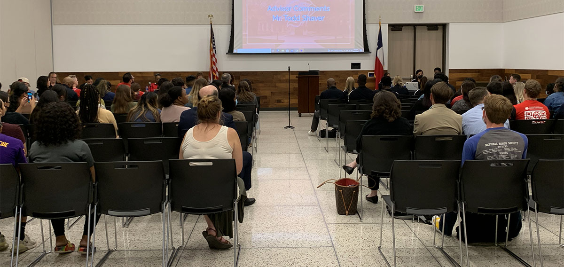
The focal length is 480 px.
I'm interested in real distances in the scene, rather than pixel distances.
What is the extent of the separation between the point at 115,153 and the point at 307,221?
1946 millimetres

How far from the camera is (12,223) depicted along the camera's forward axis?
4.56 meters

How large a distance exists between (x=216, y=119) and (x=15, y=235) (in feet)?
5.52

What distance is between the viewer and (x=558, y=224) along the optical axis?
14.7 ft

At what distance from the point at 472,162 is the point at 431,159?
132 cm

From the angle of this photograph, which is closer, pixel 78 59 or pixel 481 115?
pixel 481 115

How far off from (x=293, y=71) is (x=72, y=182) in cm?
1144

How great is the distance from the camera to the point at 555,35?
11820 millimetres

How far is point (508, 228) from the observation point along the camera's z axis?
3906 millimetres

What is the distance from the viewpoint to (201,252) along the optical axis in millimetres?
3922

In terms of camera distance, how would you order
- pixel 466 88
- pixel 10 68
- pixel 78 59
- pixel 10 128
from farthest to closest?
pixel 78 59 > pixel 10 68 > pixel 466 88 > pixel 10 128

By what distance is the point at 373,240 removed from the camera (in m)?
4.13

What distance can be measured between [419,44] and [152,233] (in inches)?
484

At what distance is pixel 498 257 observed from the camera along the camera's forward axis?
374cm

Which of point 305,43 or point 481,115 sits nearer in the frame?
point 481,115

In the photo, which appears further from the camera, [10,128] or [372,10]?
[372,10]

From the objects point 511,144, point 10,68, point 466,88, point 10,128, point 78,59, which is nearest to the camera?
point 511,144

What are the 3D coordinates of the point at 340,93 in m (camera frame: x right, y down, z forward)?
(1.16, -0.79, 9.44)

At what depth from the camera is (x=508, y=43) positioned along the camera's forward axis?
1416 centimetres

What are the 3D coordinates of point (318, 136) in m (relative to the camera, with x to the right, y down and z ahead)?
(0.72, 0.05, 9.57)

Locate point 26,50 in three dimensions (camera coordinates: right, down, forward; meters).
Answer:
(-6.55, -2.13, 12.31)

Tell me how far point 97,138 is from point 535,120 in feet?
16.0

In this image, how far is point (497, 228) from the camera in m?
3.96
